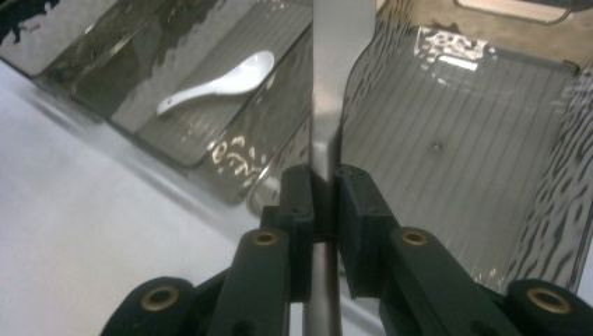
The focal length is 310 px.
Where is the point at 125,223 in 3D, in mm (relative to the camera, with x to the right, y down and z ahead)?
(-154, 50, 273)

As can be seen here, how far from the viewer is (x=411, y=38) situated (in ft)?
1.009

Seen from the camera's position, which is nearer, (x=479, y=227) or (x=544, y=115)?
(x=479, y=227)

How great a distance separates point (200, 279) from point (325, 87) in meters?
0.205

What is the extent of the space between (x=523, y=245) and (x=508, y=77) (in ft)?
0.505

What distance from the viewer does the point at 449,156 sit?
24.5 centimetres

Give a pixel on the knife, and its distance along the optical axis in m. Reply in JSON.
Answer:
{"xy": [340, 63], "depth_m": 0.087}

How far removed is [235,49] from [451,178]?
262 mm

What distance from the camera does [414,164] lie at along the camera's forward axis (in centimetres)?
24.7

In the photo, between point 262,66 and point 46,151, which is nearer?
point 262,66

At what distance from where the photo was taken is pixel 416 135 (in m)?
0.258

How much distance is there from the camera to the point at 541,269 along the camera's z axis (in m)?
0.163

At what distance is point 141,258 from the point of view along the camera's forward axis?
10.01 inches

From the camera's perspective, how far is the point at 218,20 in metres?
0.344

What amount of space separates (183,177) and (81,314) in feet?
0.441

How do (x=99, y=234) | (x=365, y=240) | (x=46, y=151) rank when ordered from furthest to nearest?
(x=46, y=151) → (x=99, y=234) → (x=365, y=240)

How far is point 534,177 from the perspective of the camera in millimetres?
226

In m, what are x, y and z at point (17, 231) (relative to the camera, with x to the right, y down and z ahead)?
(-0.267, 0.061, 0.290)
